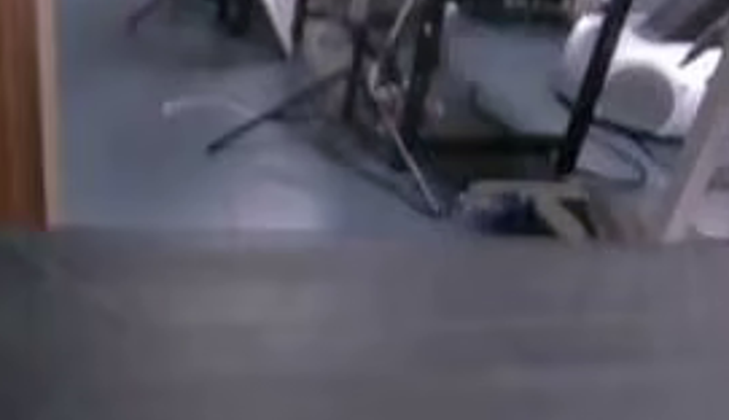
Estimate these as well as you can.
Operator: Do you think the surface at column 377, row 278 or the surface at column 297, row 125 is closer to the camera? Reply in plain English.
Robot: That would be the surface at column 377, row 278.
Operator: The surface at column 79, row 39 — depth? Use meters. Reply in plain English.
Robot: Estimated at 2.95 meters.
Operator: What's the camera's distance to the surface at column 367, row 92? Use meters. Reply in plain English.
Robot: Roughly 2.34 meters from the viewpoint.
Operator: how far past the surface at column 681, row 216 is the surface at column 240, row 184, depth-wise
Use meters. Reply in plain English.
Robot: By about 0.34 meters.
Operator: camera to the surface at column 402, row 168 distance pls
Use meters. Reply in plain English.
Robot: 2.42 meters, roughly.
